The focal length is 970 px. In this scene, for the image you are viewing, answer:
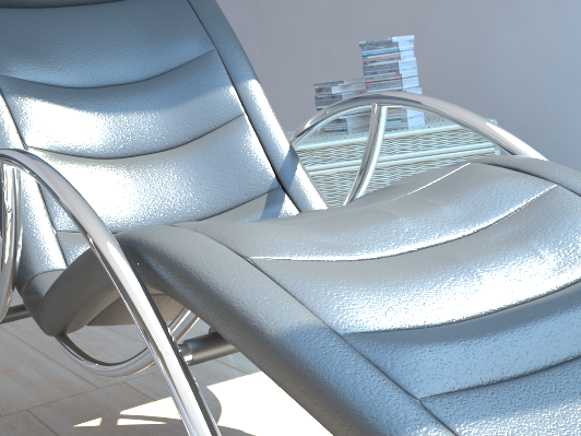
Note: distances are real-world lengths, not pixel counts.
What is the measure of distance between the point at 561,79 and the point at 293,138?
1.56 meters

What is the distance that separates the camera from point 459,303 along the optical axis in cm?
118

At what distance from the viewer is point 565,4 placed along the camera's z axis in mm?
3365

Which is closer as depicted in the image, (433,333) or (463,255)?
(433,333)

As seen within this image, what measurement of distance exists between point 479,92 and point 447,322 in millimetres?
2802

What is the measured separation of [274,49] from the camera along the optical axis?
5094mm

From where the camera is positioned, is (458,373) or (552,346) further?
(552,346)

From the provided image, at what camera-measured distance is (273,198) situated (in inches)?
83.3

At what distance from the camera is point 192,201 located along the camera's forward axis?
6.81 ft

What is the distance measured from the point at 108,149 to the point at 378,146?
0.58 meters

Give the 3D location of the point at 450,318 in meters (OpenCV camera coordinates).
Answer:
(0.19, 0.12, 1.15)

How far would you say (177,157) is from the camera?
2129 mm

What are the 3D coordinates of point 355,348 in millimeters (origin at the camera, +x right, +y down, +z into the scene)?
(69, 137, 1035)

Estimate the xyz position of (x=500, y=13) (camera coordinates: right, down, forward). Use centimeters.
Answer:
(80, -77, 364)

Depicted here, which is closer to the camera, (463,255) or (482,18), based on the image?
(463,255)

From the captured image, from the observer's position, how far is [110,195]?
2002 millimetres

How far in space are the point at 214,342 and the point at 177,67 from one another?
1.23 m

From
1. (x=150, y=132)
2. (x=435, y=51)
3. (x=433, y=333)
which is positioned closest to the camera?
(x=433, y=333)

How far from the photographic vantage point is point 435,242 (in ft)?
4.36

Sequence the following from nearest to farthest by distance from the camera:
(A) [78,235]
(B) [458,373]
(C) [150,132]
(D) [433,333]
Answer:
1. (B) [458,373]
2. (D) [433,333]
3. (A) [78,235]
4. (C) [150,132]

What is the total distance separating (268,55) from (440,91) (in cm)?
141

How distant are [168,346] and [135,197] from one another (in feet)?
3.05

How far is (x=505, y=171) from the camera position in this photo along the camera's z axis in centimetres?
151
